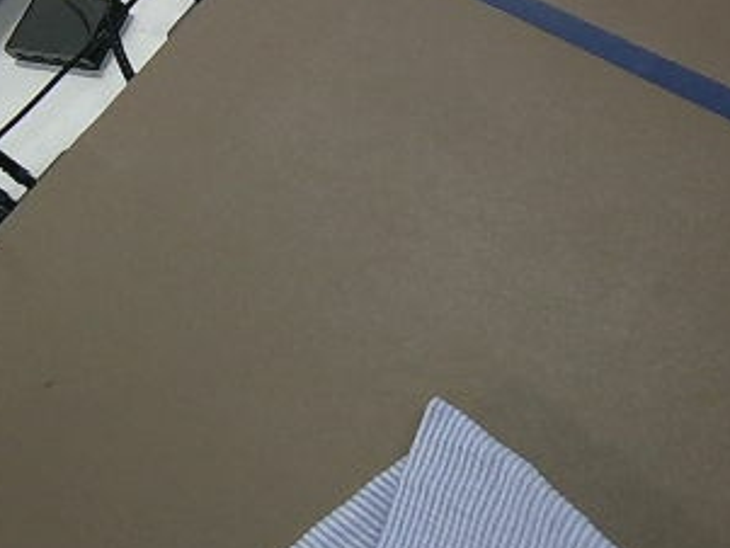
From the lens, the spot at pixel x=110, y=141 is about 460 mm away.
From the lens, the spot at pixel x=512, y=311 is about 350 mm away.
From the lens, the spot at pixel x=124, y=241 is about 432 mm away.
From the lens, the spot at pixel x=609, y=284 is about 340 mm away.
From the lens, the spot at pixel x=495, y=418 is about 336 mm away.
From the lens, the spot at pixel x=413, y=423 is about 347 mm away.
